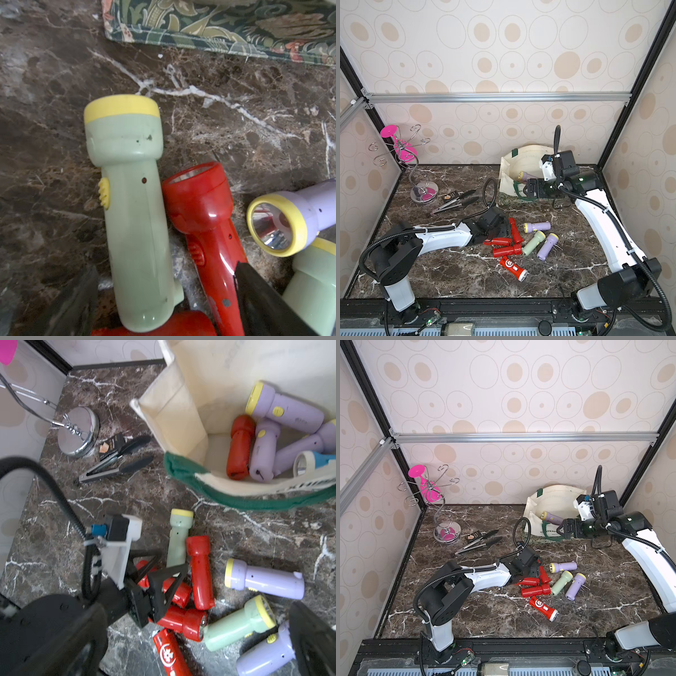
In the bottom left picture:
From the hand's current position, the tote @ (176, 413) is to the left.
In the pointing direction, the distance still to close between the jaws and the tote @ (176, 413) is 19.4 cm.
